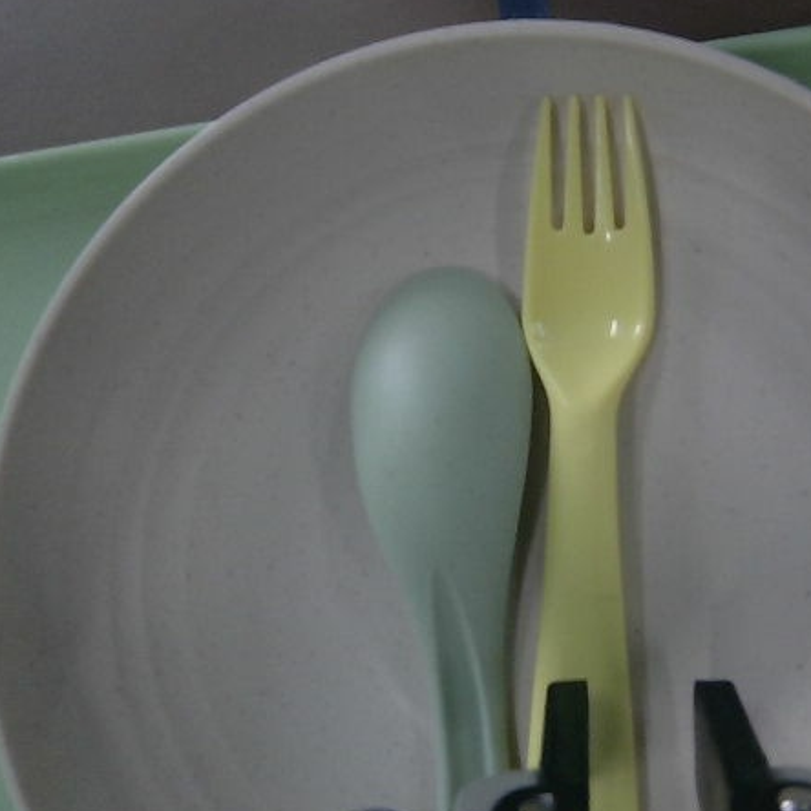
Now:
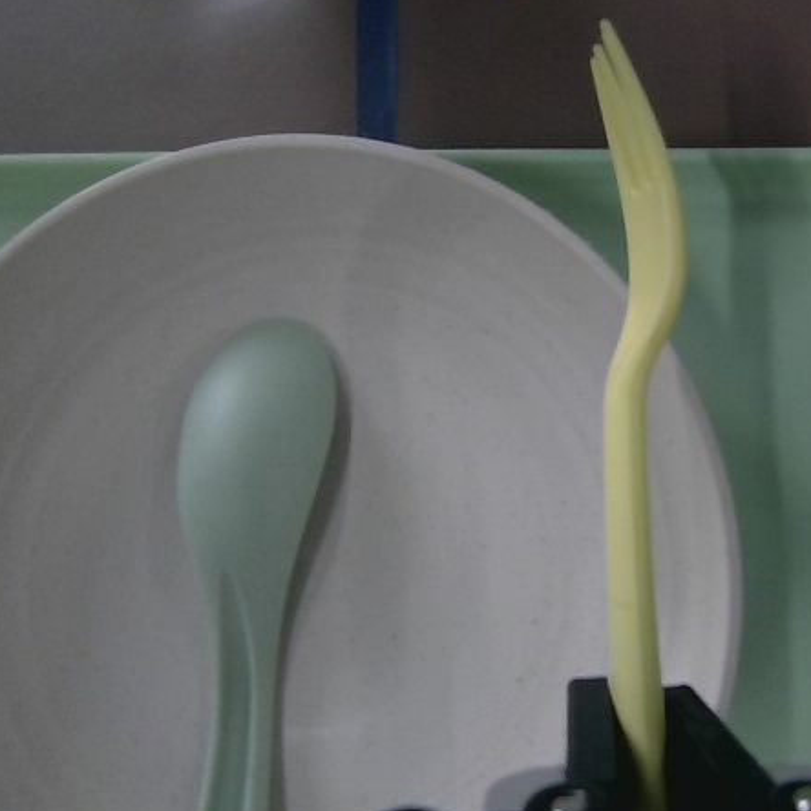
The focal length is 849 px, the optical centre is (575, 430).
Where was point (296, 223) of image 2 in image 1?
[447, 148]
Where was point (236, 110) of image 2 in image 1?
[342, 34]
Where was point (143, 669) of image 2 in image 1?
[347, 702]
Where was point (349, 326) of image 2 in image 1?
[527, 262]
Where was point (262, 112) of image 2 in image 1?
[373, 31]
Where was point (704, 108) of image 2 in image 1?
out of view
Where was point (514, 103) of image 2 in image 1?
out of view
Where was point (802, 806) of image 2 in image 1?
on the gripper
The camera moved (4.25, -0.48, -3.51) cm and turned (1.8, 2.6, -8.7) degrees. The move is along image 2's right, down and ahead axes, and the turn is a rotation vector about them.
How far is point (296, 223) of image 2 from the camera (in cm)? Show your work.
Match in image 1: (447, 148)
Lens distortion: small
Without the rotation = (447, 148) rotated by (-1.8, -2.6, 8.7) degrees = (451, 157)
Parallax in x = 451 − 296 = 155 px
Pixels from centre = 451 − 575 = -124 px
Depth = (focal length × move right − pixels from centre × move ahead) / parallax = (849 × 4.25 − (-124) × (-3.51)) / 155 = (3608.25 − 435.24) / 155 = 3173.01 / 155 = 20.5 cm
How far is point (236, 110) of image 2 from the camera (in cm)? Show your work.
Match in image 1: (342, 34)
Lens distortion: small
Without the rotation = (342, 34) rotated by (-1.8, -2.6, 8.7) degrees = (365, 28)
Parallax in x = 365 − 236 = 129 px
Pixels from centre = 365 − 575 = -210 px
Depth = (focal length × move right − pixels from centre × move ahead) / parallax = (849 × 4.25 − (-210) × (-3.51)) / 129 = (3608.25 − 737.1) / 129 = 2871.15 / 129 = 22.3 cm
